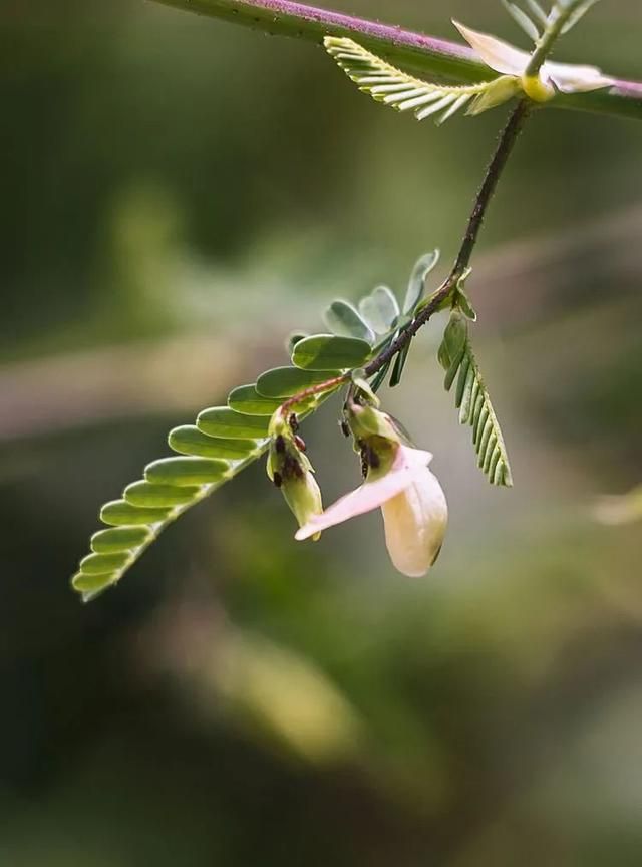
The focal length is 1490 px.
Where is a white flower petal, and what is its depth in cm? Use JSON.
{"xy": [370, 492], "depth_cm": 12.8}
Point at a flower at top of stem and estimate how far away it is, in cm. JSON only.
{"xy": [391, 493], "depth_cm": 12.7}
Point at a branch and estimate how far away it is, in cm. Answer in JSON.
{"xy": [467, 238], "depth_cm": 13.5}
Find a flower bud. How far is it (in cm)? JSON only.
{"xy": [293, 472], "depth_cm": 13.4}
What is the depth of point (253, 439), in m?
0.145
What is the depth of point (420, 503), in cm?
13.2
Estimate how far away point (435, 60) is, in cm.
14.5
